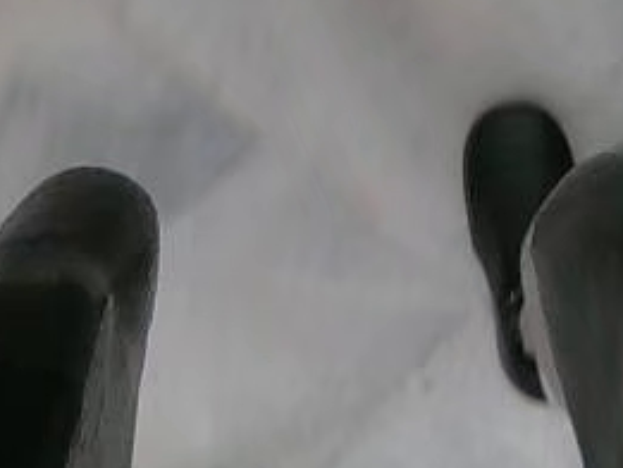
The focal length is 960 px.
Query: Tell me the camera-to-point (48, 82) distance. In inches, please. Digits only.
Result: 24.2
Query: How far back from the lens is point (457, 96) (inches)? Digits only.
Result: 23.4
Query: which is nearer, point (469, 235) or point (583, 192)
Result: point (583, 192)
